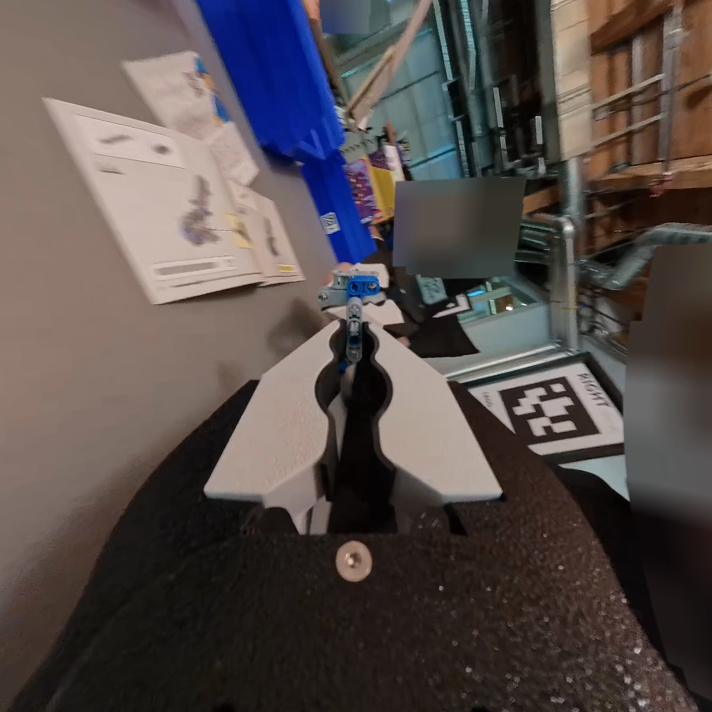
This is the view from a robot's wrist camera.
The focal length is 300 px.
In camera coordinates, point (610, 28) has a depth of 8.4 feet.
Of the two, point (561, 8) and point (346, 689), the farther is point (561, 8).
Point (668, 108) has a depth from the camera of 7.7 feet.
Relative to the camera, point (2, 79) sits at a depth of 0.4 feet.
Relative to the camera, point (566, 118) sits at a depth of 9.2 feet.
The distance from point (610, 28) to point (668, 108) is 3.0 feet.
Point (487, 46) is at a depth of 13.8 feet.
